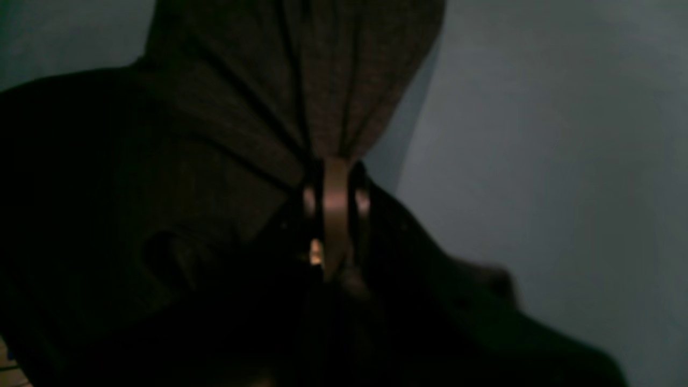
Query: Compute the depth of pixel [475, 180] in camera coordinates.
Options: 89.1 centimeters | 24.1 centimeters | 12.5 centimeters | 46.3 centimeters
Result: 12.5 centimeters
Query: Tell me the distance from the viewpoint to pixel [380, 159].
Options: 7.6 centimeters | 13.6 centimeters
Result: 13.6 centimeters
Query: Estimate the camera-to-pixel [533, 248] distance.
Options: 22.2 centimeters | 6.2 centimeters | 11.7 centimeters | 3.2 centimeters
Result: 11.7 centimeters
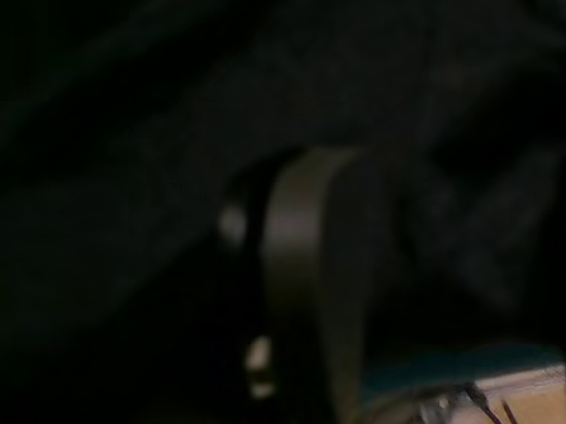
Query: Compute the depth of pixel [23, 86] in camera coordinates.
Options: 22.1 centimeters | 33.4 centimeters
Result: 22.1 centimeters
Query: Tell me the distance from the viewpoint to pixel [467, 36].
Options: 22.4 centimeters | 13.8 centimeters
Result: 13.8 centimeters
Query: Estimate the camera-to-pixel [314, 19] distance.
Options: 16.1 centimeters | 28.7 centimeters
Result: 16.1 centimeters
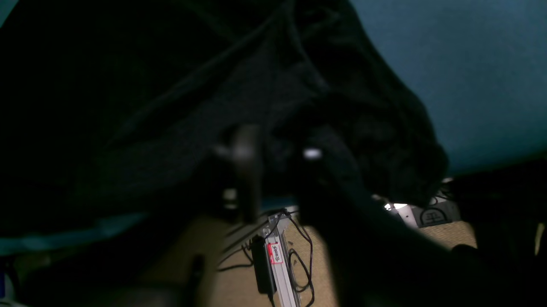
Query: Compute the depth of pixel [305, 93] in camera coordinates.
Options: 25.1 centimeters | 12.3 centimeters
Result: 12.3 centimeters
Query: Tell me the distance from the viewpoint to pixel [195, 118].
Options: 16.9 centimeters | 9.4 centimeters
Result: 16.9 centimeters
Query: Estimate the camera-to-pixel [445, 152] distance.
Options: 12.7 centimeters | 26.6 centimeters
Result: 12.7 centimeters
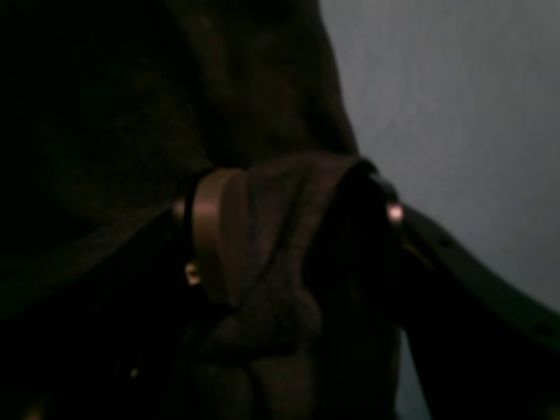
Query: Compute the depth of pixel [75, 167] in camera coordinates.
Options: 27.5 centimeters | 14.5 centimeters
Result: 14.5 centimeters
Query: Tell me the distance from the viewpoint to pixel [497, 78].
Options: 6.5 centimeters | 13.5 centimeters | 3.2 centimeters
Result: 13.5 centimeters
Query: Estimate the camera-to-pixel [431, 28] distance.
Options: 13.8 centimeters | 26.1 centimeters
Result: 13.8 centimeters
